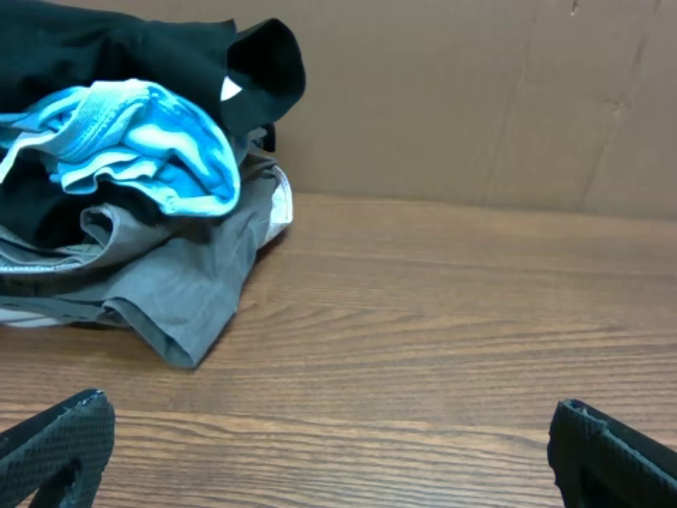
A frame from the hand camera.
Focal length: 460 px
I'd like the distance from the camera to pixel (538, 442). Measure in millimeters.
299 mm
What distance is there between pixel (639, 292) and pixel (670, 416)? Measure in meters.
0.177 m
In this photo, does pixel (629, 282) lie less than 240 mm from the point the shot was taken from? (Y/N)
N
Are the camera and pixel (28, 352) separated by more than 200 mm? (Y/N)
Y
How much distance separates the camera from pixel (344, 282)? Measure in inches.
17.3 in
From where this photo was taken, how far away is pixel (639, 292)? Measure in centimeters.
47.0 cm
